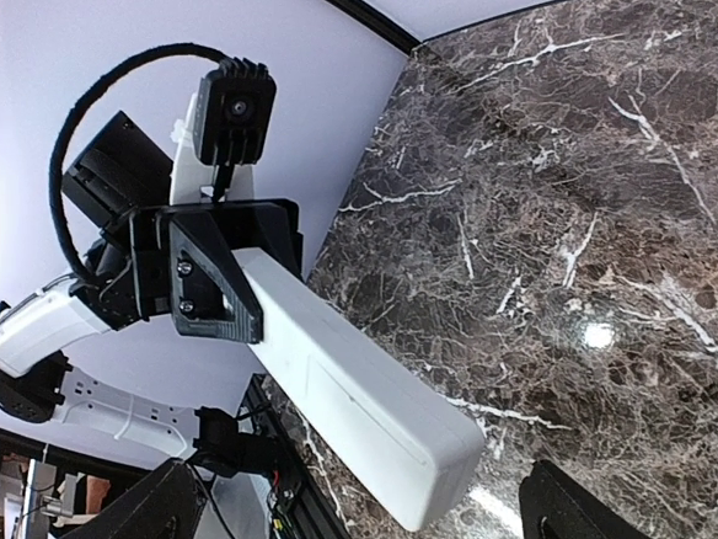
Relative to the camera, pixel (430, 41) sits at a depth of 68.1 centimetres.
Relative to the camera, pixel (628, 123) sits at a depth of 31.1 centimetres.
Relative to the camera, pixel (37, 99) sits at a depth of 50.4 centimetres.
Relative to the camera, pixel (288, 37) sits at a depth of 67.3 centimetres.
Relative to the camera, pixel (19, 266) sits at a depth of 54.6 centimetres.
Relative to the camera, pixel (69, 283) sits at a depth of 30.7 centimetres.
